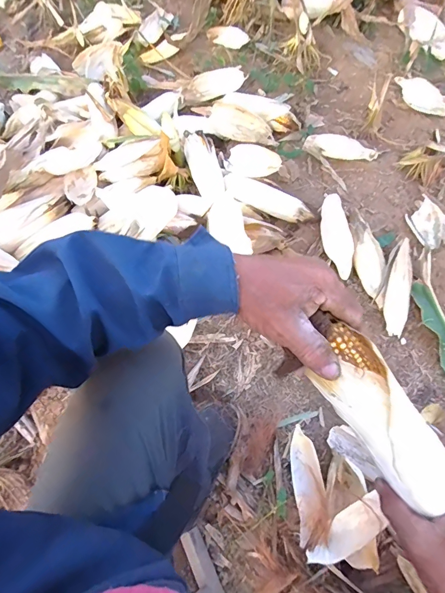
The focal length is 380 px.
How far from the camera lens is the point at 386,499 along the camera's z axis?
343 millimetres

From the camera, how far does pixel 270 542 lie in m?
0.705

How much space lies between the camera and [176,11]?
52.51 inches

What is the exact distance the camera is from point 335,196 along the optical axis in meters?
0.882

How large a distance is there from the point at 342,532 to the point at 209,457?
0.267m

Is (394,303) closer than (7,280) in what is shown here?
No

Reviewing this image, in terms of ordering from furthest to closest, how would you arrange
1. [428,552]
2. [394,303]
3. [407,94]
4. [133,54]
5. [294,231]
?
[133,54] → [407,94] → [294,231] → [394,303] → [428,552]

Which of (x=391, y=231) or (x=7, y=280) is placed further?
(x=391, y=231)

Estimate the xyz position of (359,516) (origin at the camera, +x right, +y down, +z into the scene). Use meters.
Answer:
(0.241, 0.388, 0.669)

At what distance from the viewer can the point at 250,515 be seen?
0.721 metres

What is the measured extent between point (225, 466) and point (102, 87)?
105.4 centimetres

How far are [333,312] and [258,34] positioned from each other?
1.332 m

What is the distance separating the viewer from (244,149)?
3.229 feet

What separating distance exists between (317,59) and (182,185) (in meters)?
0.628

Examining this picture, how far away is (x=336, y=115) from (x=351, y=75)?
17.8cm

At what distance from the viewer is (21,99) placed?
1.142m

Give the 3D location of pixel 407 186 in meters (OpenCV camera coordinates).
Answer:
(0.485, -0.289, 0.992)

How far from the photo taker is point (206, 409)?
2.617ft

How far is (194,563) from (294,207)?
0.757m

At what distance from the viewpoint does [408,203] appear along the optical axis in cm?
96.9

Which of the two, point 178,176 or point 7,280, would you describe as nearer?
point 7,280

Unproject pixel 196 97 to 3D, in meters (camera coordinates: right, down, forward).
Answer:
(-0.074, -0.569, 1.082)

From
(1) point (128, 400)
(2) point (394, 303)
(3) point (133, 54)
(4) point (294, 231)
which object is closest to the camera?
(1) point (128, 400)
